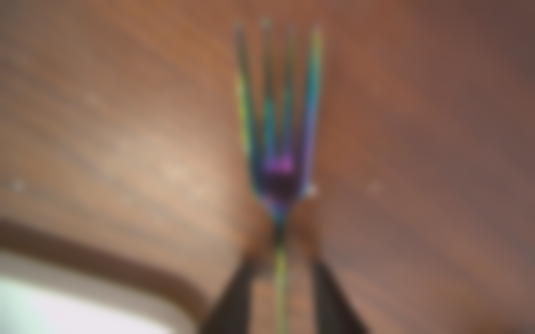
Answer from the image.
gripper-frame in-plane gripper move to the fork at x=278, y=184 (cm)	right by 0.1 and up by 4.8
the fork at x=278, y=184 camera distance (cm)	7.6
